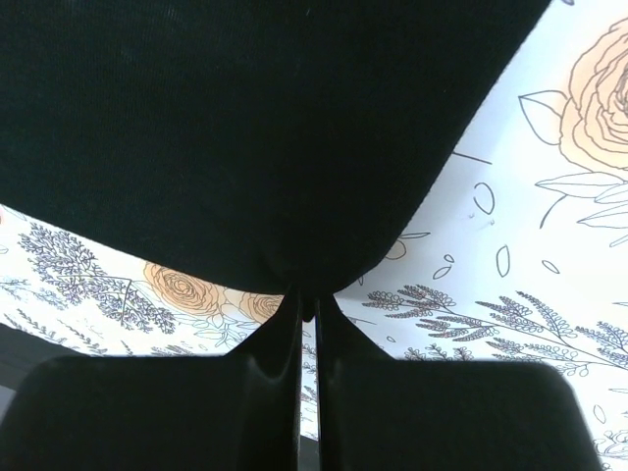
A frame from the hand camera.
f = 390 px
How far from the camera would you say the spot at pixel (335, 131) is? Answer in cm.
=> Approximately 10.5 cm
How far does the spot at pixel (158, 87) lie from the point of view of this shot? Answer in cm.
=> Approximately 10.8 cm
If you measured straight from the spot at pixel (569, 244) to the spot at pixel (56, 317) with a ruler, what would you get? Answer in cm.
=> Approximately 26.1 cm
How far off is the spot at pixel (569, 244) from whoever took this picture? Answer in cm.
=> Approximately 11.1 cm
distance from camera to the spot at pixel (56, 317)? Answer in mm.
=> Approximately 228 mm
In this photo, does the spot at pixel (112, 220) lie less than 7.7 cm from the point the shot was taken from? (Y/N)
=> N
